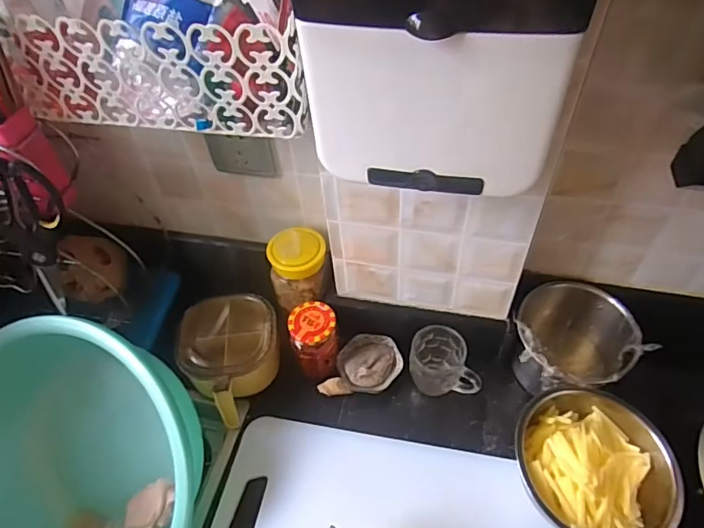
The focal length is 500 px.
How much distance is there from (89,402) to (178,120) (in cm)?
48.1

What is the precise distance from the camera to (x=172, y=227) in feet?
2.681

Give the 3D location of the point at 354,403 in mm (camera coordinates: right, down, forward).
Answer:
(4, 204, 723)

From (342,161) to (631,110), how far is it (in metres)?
0.312

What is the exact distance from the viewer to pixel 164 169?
72.0cm

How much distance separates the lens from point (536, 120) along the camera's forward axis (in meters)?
0.359

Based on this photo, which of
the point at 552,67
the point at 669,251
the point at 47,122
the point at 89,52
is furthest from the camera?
the point at 669,251

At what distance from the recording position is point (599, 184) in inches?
23.25

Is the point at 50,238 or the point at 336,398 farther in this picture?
the point at 336,398

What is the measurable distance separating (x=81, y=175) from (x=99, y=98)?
10.79 inches

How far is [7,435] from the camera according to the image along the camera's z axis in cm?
71.1

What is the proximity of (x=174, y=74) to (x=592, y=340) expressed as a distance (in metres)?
0.671

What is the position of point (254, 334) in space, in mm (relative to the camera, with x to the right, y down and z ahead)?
(-138, 100, 708)

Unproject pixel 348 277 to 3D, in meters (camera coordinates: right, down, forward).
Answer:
(-0.005, 0.019, 0.690)

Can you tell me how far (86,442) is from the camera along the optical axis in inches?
29.27

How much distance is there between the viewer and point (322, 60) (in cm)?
36.0

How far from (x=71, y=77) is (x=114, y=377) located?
1.450 feet

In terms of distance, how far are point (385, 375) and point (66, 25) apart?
555 mm

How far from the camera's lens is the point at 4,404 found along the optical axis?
2.292 ft

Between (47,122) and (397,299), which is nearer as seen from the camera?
(47,122)

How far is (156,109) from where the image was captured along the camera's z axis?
500 mm

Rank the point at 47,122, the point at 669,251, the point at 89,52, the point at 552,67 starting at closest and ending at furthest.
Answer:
the point at 552,67 → the point at 89,52 → the point at 47,122 → the point at 669,251
